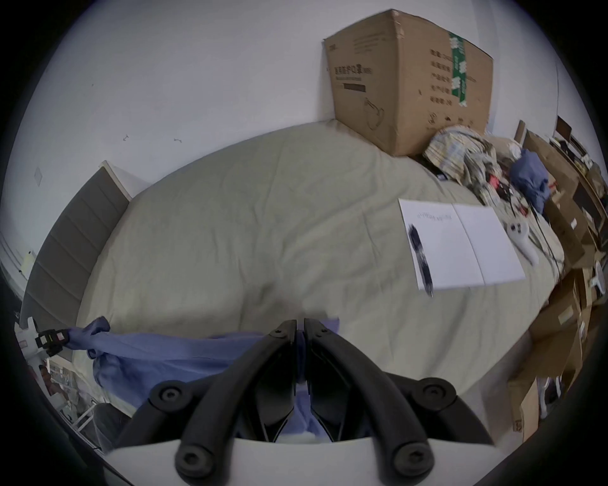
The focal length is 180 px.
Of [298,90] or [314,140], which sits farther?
[298,90]

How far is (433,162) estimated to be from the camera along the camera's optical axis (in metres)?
0.417

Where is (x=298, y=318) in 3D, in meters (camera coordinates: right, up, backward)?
(-0.009, -0.112, -0.255)

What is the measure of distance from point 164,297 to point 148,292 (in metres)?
0.078

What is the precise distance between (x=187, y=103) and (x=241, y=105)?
307 mm

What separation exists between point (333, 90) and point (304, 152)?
50.9 centimetres

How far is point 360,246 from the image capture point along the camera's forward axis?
0.316 m

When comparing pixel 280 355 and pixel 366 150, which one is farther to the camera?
pixel 366 150

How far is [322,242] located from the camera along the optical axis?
0.335m

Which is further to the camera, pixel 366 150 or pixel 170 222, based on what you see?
pixel 366 150

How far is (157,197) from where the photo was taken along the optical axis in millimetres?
675

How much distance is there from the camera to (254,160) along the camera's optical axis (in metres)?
0.643

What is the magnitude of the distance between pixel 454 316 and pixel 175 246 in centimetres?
62.4

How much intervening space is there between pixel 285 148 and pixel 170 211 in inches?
19.99

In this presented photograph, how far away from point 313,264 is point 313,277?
0.025 m

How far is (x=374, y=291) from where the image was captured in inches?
10.22

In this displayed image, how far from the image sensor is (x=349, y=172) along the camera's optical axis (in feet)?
1.558

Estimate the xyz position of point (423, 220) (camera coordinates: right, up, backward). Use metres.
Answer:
(0.253, 0.049, -0.327)

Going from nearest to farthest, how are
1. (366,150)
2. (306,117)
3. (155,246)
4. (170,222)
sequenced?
(155,246)
(170,222)
(366,150)
(306,117)

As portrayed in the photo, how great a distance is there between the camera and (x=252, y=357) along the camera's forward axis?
65 mm

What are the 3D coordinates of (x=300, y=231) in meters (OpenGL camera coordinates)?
(-0.008, 0.024, -0.361)

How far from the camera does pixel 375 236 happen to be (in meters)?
0.324

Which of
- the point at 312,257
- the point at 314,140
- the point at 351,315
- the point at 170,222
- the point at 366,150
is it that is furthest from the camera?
the point at 314,140
